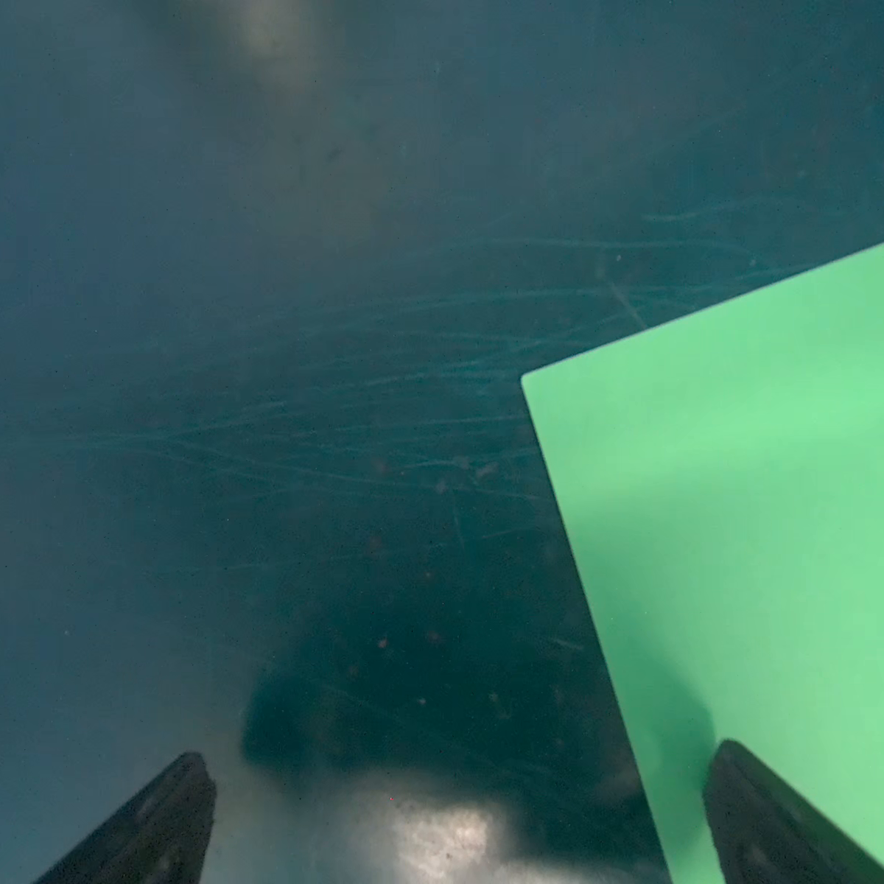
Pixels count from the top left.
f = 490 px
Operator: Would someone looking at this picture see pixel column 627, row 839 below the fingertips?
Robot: Yes.
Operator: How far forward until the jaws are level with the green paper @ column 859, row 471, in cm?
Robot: Still 2.0 cm.
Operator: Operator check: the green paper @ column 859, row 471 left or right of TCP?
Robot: Hmm, right.
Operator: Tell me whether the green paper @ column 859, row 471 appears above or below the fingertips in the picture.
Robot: In the picture, the green paper @ column 859, row 471 is above the fingertips.
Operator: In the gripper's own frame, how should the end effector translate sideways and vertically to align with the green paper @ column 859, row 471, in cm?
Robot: Shift 7.6 cm right and 4.6 cm up.
